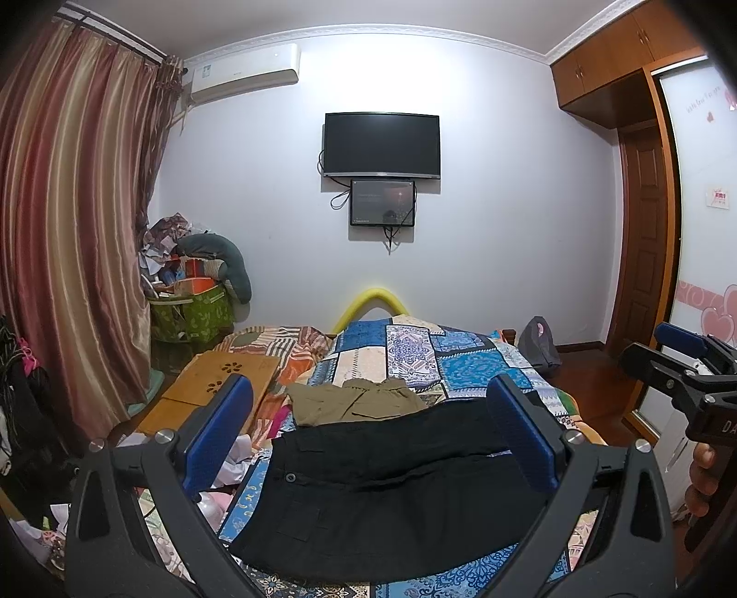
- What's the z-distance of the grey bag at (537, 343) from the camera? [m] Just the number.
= 1.71
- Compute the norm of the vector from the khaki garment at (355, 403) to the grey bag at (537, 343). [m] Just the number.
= 1.59
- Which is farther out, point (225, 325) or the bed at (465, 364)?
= point (225, 325)
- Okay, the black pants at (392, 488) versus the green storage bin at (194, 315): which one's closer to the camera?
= black pants
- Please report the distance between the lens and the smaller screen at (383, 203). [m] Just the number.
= 1.66
